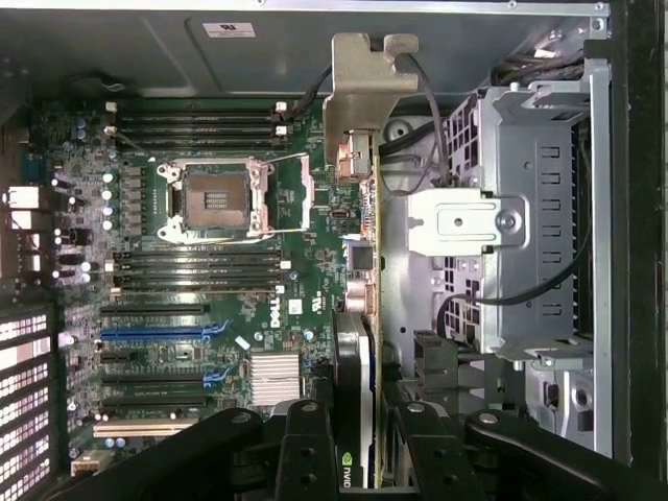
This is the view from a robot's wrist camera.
Camera distance of the spot at <447, 15>, in m? Leave out the unit. 0.229
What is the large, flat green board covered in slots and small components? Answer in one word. Motherboard
How much further from the lens than the gpu located at <362, 344> is the drive cage located at <533, 209>, in m? Leave out the unit. 0.159
Straight-line distance, the gpu located at <362, 344> to the drive cage located at <533, 209>, in m? Leave out the unit. 0.218
Estimate how far from the lens the spot at <514, 134> is. I need it in m. Leave out the unit. 0.292
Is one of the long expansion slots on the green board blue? Yes, one of the long slots is blue.
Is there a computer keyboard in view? No, there isn't one.
